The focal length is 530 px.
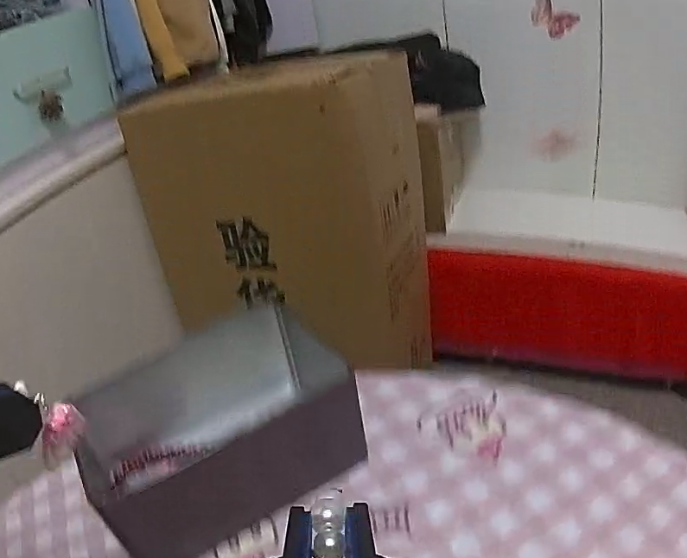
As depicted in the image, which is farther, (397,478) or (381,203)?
(381,203)

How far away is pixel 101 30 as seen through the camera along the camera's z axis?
0.934m

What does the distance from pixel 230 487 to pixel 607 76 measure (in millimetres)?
1345

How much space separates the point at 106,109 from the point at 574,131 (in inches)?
43.85

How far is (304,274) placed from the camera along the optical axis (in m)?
0.916

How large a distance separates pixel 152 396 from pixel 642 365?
119.9 cm

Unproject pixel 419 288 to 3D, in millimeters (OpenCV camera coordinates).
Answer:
(161, 19, 1132)

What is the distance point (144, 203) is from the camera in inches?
37.69

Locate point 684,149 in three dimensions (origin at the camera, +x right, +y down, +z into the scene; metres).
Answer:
(0.885, -0.388, 1.178)

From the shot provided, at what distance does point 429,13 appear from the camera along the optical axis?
4.130ft

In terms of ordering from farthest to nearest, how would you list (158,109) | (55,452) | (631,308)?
(631,308) > (158,109) > (55,452)

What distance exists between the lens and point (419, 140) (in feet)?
3.702

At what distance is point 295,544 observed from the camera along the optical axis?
95mm

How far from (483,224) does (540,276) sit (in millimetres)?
192

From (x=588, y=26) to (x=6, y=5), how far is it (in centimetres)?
126.8

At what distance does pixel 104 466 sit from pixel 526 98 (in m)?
1.320

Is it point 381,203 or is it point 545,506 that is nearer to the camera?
point 545,506

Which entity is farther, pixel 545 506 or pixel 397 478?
pixel 397 478

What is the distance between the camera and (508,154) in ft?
4.550

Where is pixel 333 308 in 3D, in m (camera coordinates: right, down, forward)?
(-0.018, 0.052, 0.933)

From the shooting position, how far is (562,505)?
241mm

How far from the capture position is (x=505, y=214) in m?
1.286

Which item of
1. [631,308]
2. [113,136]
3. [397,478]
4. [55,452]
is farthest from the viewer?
[631,308]
